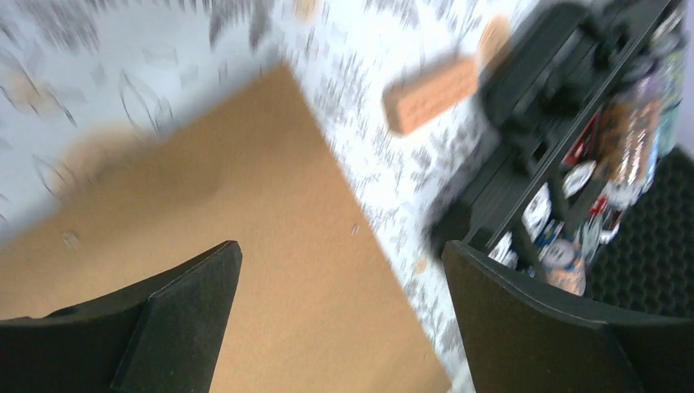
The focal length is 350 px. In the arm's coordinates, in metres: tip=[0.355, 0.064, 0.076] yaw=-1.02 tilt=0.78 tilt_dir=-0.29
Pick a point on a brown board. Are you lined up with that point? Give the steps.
Brown board: at (241, 182)
Spot straight below the gripper: (277, 199)
Offset right in the image ≈ -0.019 m
Offset up in the image ≈ 0.014 m
Image right, in the arm's axes = (cos(yaw), sin(yaw)) = (cos(-1.02), sin(-1.02)) = (0.523, -0.852)
Image up, in the arm's axes = (-sin(yaw), cos(yaw)) = (0.852, 0.523)
Move = offset right * image right + offset up * image up = -0.019 * (0.523, -0.852) + 0.014 * (0.852, 0.523) = (0.002, 0.024) m
Target = tip + move = (0.355, 0.064) + (0.002, 0.024) = (0.357, 0.088) m
Distance to move = sqrt(0.002^2 + 0.024^2) = 0.024 m
Lined up (within 0.02 m)? 0.024 >= 0.02, so no
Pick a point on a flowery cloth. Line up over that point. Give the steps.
Flowery cloth: at (119, 67)
Spot straight below the gripper: (277, 199)
Offset right in the image ≈ -0.063 m
Offset up in the image ≈ 0.070 m
Image right, in the arm's axes = (cos(yaw), sin(yaw)) = (cos(-1.02), sin(-1.02)) = (0.523, -0.852)
Image up, in the arm's axes = (-sin(yaw), cos(yaw)) = (0.852, 0.523)
Move = offset right * image right + offset up * image up = -0.063 * (0.523, -0.852) + 0.070 * (0.852, 0.523) = (0.027, 0.090) m
Target = tip + move = (0.355, 0.064) + (0.027, 0.090) = (0.382, 0.154) m
Distance to move = sqrt(0.027^2 + 0.090^2) = 0.094 m
Lined up before the move (within 0.02 m)? 0.094 >= 0.02, so no
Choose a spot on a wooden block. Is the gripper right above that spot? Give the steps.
Wooden block: at (415, 102)
Spot straight below the gripper: (277, 199)
Offset right in the image ≈ 0.090 m
Offset up in the image ≈ 0.048 m
Image right, in the arm's axes = (cos(yaw), sin(yaw)) = (cos(-1.02), sin(-1.02)) = (0.523, -0.852)
Image up, in the arm's axes = (-sin(yaw), cos(yaw)) = (0.852, 0.523)
Move = offset right * image right + offset up * image up = 0.090 * (0.523, -0.852) + 0.048 * (0.852, 0.523) = (0.088, -0.052) m
Target = tip + move = (0.355, 0.064) + (0.088, -0.052) = (0.443, 0.012) m
Distance to move = sqrt(0.088^2 + (-0.052)^2) = 0.102 m
Lined up (within 0.02 m)? 0.102 >= 0.02, so no
